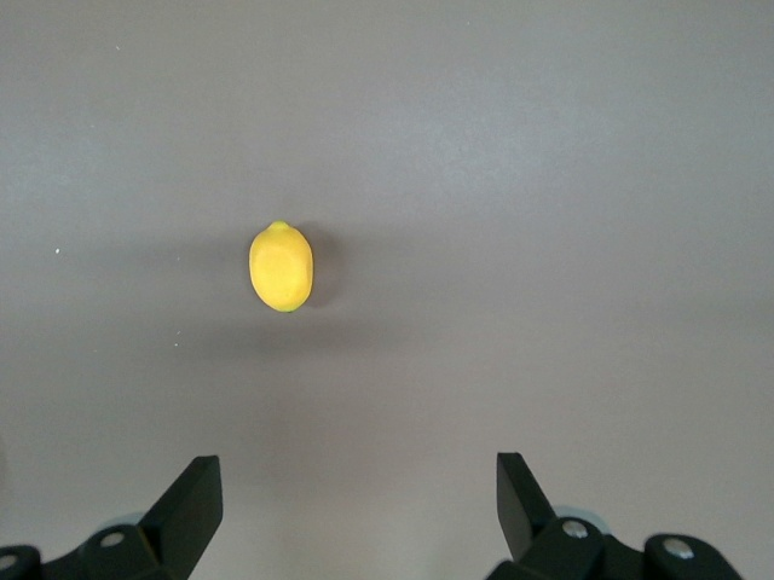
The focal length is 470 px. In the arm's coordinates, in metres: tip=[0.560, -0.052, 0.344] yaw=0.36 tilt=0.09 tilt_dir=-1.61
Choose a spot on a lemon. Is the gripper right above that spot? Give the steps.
Lemon: pixel (281, 253)
Where the gripper would land: (387, 284)
Offset right in the picture ≈ -0.099 m
Offset up in the picture ≈ 0.040 m
Picture right, in the arm's axes = (cos(yaw), sin(yaw)) = (cos(0.36), sin(0.36)) = (0.936, 0.352)
Picture up, in the arm's axes = (-sin(yaw), cos(yaw)) = (-0.352, 0.936)
Move = offset right × picture right + offset up × picture up = -0.099 × (0.936, 0.352) + 0.040 × (-0.352, 0.936) = (-0.107, 0.003) m
Goal = tip + move = (0.560, -0.052) + (-0.107, 0.003) = (0.453, -0.049) m
Distance to move = √((-0.107)² + 0.003²) = 0.107 m
Lined up (within 0.02 m)? 0.107 ≥ 0.02, so no
